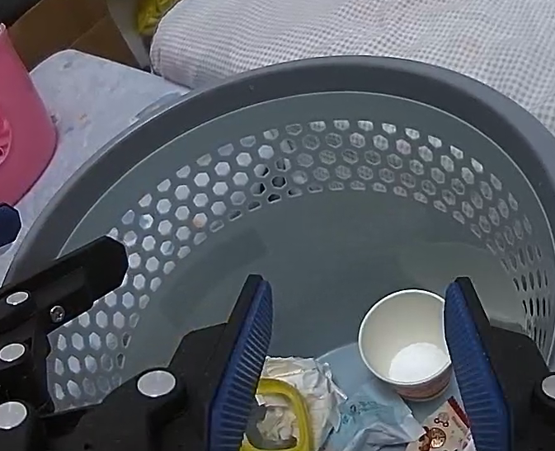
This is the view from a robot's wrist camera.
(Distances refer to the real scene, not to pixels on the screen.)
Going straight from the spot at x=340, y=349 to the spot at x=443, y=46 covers 10.9 inches.
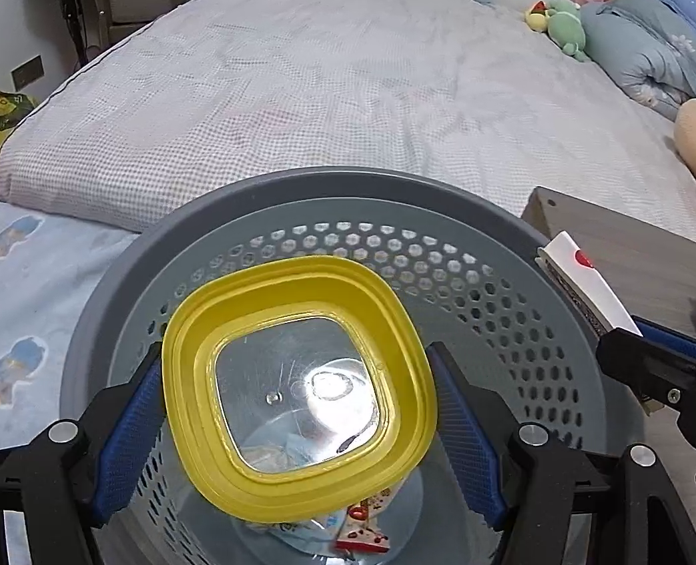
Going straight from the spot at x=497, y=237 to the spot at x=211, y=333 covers 7.3 inches.
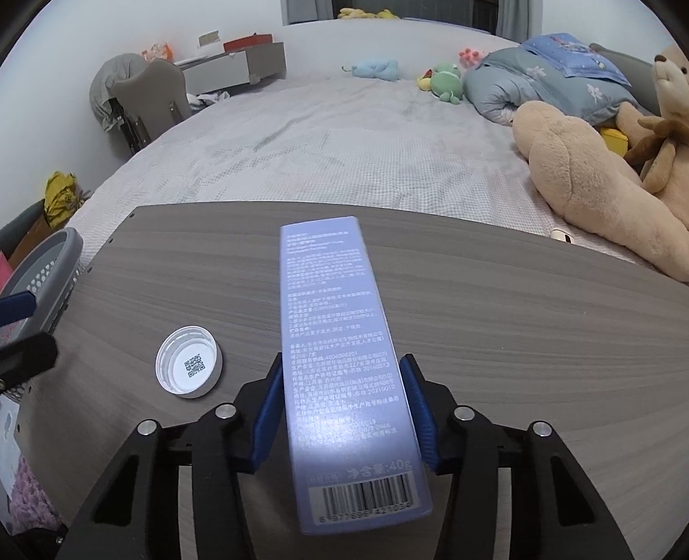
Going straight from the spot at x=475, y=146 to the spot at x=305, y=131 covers 16.3 inches.
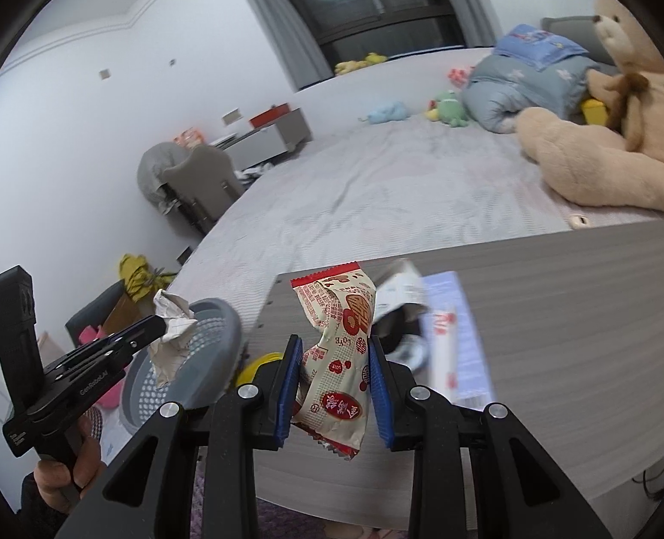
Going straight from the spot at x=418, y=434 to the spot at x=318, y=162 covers 49.1 inches.
